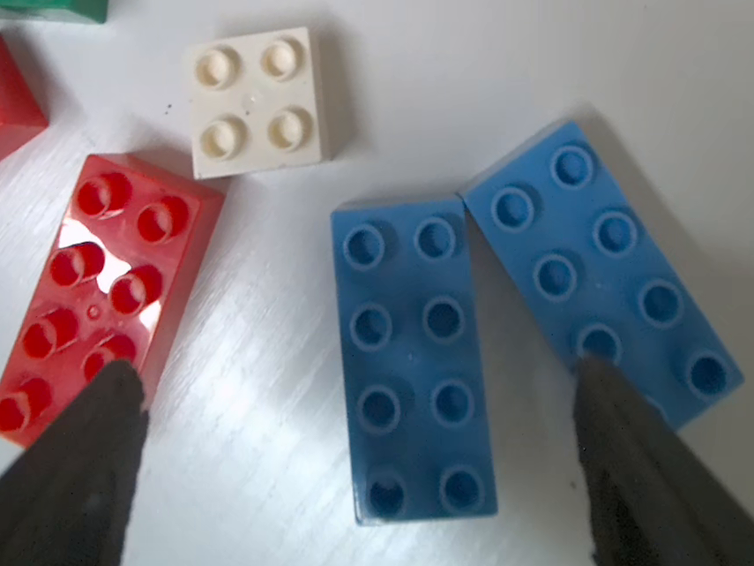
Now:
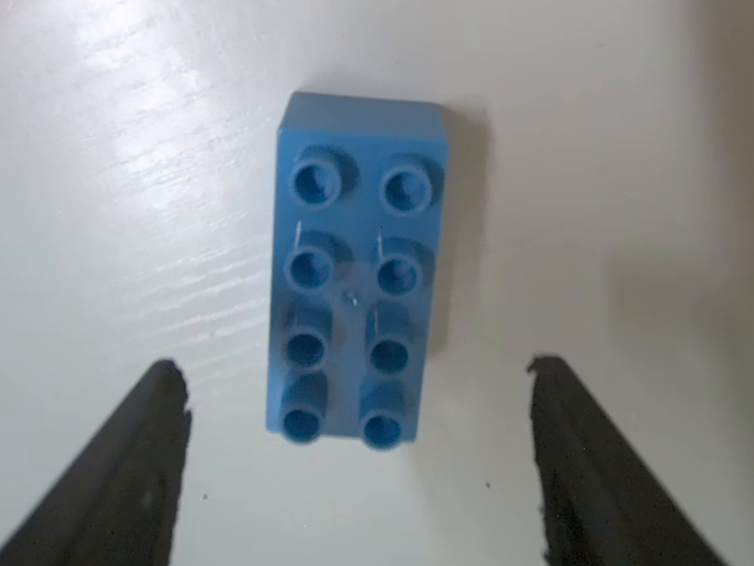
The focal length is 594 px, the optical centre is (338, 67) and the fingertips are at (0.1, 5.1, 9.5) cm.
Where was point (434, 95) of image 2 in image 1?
[554, 116]
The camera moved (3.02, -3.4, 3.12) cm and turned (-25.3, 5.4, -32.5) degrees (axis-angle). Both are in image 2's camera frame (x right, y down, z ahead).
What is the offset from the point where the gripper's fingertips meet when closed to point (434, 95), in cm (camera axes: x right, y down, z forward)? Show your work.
In image 1: (554, 116)
Lens distortion: small
Corrected for the turn = (554, 116) rotated by (25.3, -5.4, 32.5) degrees = (512, -43)
Shift in y = -43 − 95 = -138 px
Pixels from centre = -43 − 67 = -110 px
Depth = (focal length × move down − pixels from centre × move ahead) / shift = (594 × (-3.4) − (-110) × 3.12) / (-138) = (-2019.6 − (-343.2)) / (-138) = -1676.4 / (-138) = 12.1 cm
Right of the camera = (x − centre x) × depth / focal length = (434 − 338) × 12.1 / 594 = 2.0 cm
Down from the camera = (y − centre y) × depth / focal length = (95 − 67) × 12.1 / 594 = 0.6 cm
From the fingertips = (right, down, depth) − fingertips = (2.0, 0.6, 12.1) − (0.1, 5.1, 9.5) = (1.9, -4.5, 2.6) cm
Is that point where the fingertips would close? no
